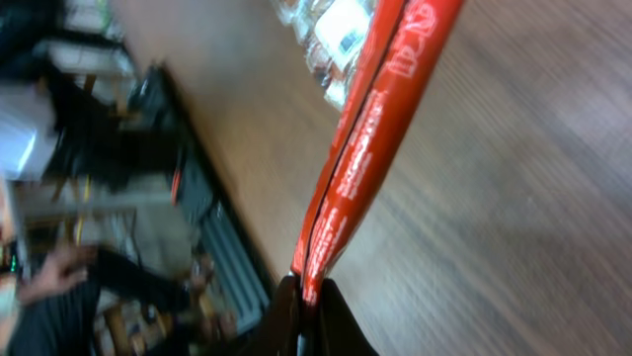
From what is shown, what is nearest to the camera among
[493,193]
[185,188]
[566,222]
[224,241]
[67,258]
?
[566,222]

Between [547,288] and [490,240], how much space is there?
4.2 cm

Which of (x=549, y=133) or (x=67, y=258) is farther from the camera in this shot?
(x=67, y=258)

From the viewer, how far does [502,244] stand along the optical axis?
0.219 m

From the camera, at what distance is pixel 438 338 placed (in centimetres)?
24.7

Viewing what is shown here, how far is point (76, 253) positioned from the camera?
1321 millimetres

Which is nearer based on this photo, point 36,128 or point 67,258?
point 36,128

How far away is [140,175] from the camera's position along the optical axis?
0.390 m

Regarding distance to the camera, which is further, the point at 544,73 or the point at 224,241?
the point at 224,241

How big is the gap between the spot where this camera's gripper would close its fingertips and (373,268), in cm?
19.8

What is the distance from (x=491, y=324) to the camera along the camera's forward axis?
0.736 ft

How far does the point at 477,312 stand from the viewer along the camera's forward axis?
229 millimetres

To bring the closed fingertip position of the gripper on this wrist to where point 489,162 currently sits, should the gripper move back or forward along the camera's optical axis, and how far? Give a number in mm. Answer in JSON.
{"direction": "forward", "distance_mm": 128}

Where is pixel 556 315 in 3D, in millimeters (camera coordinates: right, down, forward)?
(154, 88, 201)

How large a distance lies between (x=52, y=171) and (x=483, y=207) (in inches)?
15.23

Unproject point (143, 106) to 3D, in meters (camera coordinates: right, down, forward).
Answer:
(-0.260, -0.108, 0.489)

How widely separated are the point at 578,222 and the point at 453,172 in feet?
0.258

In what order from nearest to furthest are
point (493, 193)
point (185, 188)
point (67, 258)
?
point (493, 193) → point (185, 188) → point (67, 258)

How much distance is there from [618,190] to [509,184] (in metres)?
0.054

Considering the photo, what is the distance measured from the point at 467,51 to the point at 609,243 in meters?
0.150

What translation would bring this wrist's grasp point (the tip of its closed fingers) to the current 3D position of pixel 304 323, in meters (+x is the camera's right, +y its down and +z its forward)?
(-0.002, 0.001, -0.016)

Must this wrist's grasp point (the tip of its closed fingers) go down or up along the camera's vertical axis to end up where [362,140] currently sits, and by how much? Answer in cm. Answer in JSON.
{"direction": "up", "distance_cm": 4.2}

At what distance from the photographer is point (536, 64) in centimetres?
20.5

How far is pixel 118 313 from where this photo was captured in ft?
5.232

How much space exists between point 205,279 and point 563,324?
197.8 centimetres

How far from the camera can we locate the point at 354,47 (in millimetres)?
249

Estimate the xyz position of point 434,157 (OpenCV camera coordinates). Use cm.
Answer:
(9.3, -1.4, 24.6)
